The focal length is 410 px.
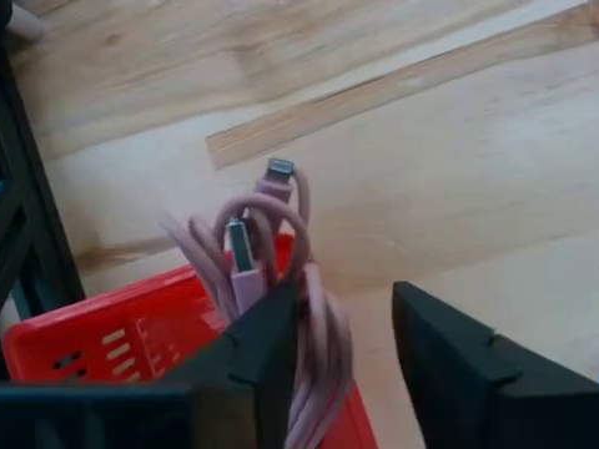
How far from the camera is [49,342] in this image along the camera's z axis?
0.15m

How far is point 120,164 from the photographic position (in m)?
0.20

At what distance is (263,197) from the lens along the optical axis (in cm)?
10.5

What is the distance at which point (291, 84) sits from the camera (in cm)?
18.5

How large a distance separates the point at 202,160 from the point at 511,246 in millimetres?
149

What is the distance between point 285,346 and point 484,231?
0.14m

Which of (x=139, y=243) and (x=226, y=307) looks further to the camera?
(x=139, y=243)

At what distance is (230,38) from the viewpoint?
0.610 ft

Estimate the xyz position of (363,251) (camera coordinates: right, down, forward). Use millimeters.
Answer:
(30, 13, 190)

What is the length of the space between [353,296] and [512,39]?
13.3 cm

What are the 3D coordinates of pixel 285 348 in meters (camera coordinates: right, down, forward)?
(-0.003, 0.024, 0.077)

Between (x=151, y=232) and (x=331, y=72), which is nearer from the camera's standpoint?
(x=331, y=72)

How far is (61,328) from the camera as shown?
5.76 inches

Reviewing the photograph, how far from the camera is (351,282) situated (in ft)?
0.63

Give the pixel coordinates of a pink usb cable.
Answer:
[247,289]

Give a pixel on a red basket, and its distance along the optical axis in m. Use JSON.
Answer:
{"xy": [119, 337], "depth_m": 0.180}

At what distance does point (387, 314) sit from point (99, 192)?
15.5 centimetres

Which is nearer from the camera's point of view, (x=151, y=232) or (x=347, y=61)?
(x=347, y=61)

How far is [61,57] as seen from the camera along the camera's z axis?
0.646 ft
